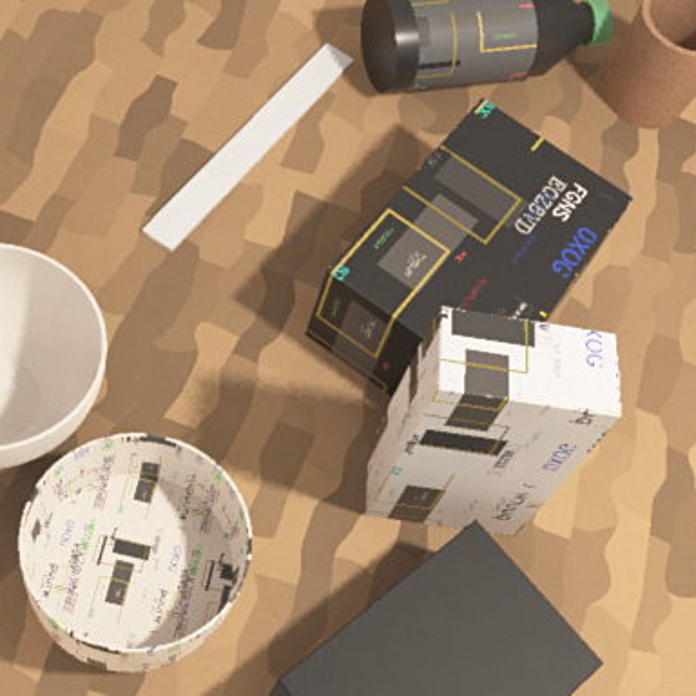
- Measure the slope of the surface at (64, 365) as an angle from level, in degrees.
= 47
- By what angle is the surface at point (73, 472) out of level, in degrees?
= 87
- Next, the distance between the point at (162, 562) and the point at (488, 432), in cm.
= 18.0
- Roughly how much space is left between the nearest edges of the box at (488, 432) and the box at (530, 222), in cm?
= 0.8
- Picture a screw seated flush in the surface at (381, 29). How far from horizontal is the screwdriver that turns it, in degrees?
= 0
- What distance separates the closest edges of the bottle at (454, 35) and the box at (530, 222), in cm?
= 5.0
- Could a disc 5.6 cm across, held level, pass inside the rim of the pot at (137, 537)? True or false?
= True.
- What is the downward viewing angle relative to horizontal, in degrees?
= 58
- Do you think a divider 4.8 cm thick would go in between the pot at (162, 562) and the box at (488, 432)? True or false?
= True.
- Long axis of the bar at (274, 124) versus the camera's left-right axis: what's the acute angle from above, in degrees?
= 57
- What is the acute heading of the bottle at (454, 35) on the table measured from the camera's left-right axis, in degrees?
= 17
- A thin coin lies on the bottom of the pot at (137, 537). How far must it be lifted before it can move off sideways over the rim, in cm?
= 4.2
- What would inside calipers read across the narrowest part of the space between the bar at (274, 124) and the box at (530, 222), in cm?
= 9.2
